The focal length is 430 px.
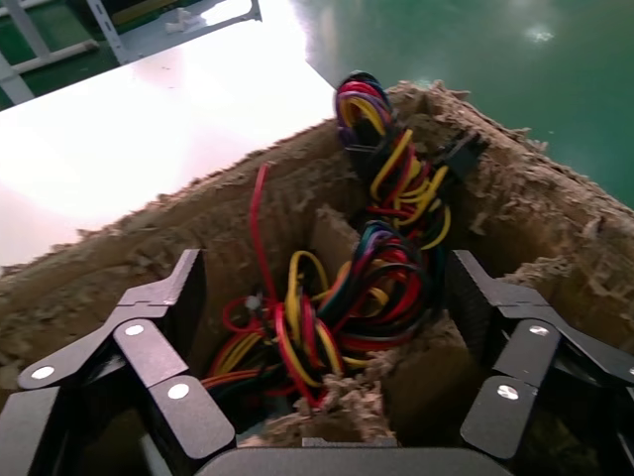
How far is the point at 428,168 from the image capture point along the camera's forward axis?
0.641 feet

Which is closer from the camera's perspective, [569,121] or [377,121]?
[377,121]

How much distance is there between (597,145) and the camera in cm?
147.1

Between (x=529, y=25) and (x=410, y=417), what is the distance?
86.47 inches

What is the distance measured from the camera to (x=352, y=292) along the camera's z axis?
166 mm

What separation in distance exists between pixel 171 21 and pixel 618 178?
153.2cm

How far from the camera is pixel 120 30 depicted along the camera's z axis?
4.606 feet

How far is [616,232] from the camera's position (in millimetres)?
154

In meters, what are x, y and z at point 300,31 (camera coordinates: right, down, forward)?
(-0.083, -1.004, 2.104)

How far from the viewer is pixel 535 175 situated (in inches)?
6.85

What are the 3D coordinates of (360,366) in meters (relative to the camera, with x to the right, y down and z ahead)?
(0.016, 0.048, 0.161)

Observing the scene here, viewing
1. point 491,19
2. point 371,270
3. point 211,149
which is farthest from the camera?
point 491,19

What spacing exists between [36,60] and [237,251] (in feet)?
7.921

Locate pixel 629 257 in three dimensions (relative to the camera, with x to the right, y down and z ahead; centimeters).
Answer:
(10.7, 0.7, 15.2)

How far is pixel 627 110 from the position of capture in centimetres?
154.4

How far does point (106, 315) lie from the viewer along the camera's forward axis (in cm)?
18.5

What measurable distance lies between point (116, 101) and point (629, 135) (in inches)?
62.21

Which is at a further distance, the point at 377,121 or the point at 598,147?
the point at 598,147

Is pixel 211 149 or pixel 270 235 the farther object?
pixel 211 149

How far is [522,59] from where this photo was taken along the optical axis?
1.788 meters

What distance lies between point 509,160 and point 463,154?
23 mm

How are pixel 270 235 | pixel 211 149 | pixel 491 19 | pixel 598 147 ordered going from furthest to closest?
pixel 491 19 > pixel 598 147 > pixel 211 149 > pixel 270 235

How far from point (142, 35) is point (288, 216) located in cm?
149.8
